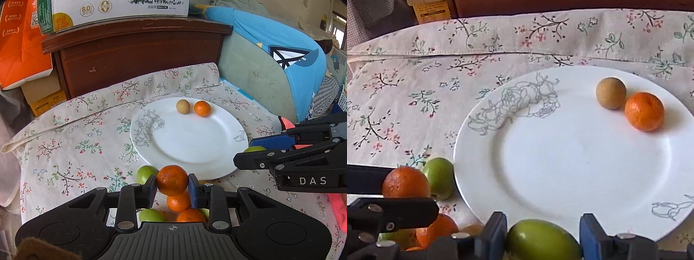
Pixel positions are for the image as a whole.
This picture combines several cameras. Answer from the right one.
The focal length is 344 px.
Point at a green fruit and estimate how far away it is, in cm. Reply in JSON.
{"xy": [543, 250], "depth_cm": 12.7}
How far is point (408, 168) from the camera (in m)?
0.196
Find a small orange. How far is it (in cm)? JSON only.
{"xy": [643, 111], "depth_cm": 26.8}
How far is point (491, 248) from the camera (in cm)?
10.3
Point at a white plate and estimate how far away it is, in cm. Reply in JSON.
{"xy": [583, 162], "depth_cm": 26.8}
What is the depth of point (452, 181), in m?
0.253
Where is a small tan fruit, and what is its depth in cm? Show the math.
Position in the image: (610, 93)
Edge pixels: (611, 77), (611, 110)
Size in pixels = 110 - 77 = 33 px
Real size ≈ 3.0 cm
Depth = focal length × real size / size in pixels = 344 × 3.0 / 33 = 31.3 cm
